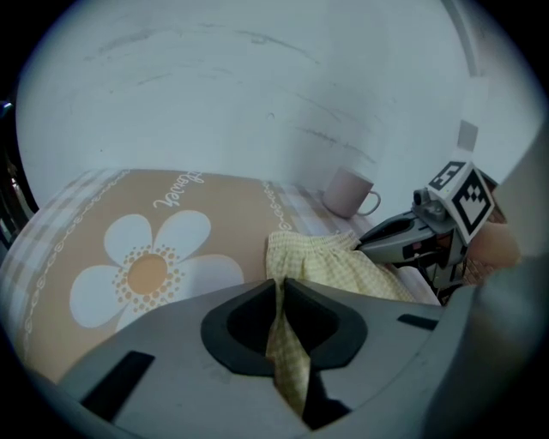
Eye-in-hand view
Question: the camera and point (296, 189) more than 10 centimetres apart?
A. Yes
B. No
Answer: A

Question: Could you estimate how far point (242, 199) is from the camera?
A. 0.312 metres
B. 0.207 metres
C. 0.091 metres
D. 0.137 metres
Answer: B

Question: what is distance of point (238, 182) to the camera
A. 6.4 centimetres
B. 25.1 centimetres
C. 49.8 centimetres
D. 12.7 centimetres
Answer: B

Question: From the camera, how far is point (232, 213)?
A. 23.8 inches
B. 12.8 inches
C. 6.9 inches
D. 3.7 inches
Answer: C

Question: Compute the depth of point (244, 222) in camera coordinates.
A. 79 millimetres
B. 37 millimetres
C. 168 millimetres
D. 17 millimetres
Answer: C

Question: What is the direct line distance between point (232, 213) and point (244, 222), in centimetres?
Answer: 2.5 centimetres

